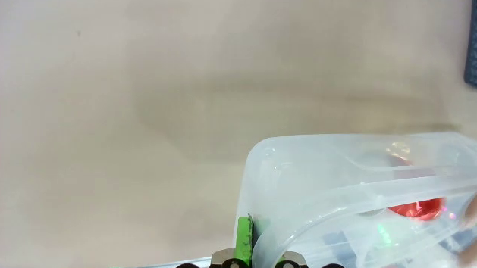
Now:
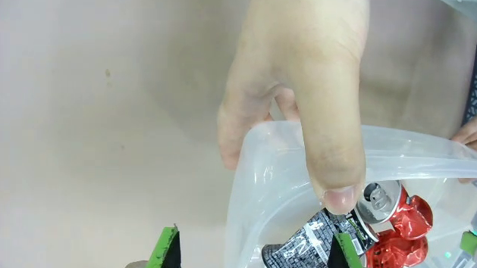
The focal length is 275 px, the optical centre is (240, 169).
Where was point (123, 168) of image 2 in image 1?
[80, 62]
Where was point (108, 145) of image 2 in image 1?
[63, 35]
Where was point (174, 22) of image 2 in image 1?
out of view
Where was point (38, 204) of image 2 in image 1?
out of view
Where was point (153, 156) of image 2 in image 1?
[115, 41]
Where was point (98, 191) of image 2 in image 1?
[50, 98]
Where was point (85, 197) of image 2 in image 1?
[36, 110]
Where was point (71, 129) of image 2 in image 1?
[24, 24]
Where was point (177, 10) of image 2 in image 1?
out of view
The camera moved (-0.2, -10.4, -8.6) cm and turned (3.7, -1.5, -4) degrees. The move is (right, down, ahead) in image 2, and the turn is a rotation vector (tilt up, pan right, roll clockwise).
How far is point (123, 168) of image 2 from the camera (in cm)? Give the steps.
Match in image 1: (80, 62)
Lens distortion: too large to triangulate
Depth ≈ 33.0 cm
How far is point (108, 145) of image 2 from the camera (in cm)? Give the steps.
Match in image 1: (63, 35)
Lens distortion: too large to triangulate
Depth ≈ 31.3 cm
